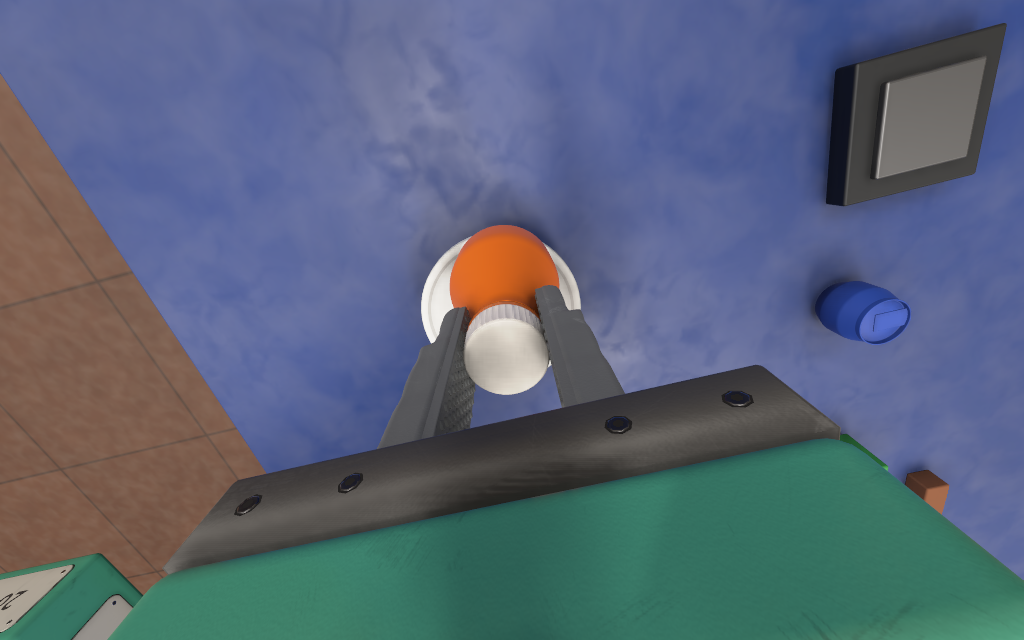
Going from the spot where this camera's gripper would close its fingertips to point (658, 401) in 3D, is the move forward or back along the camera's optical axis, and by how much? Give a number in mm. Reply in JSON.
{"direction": "back", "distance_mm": 116}

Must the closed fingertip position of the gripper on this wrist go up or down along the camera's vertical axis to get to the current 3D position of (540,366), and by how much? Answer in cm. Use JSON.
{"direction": "down", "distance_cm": 1.9}

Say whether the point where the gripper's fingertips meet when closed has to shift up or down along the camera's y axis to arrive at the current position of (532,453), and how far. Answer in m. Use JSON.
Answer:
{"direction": "down", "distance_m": 0.024}

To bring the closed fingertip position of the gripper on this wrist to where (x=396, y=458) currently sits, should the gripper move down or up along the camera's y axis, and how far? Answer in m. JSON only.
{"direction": "down", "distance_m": 0.027}

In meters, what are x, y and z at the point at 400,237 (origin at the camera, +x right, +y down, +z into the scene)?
(-0.085, -0.063, 0.289)

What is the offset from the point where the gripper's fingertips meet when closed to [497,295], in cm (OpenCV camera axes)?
(-0.4, -1.1, -1.3)

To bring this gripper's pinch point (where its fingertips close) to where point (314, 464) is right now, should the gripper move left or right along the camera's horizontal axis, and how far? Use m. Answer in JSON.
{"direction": "left", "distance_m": 0.038}

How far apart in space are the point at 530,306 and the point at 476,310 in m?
0.03

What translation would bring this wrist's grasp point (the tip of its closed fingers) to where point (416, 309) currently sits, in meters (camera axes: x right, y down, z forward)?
(-0.076, -0.008, 0.126)

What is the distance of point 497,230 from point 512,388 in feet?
0.35

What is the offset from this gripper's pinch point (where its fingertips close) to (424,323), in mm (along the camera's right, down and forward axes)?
(-60, 3, 86)

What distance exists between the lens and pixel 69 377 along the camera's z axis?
1.27 metres

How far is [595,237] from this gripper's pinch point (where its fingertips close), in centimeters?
14.1

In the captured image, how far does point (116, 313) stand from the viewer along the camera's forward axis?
1186 mm

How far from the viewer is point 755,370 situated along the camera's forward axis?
7.1 centimetres

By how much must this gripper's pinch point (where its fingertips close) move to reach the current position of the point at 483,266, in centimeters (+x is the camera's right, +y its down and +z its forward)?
(-1.2, -2.7, 0.7)

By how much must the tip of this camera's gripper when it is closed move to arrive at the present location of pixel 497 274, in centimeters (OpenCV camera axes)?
(-0.4, -2.2, -0.2)

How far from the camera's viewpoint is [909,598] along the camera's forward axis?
3.5 cm

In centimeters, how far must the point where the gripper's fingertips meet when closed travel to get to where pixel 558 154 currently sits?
14.9

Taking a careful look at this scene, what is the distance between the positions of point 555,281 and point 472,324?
0.250ft
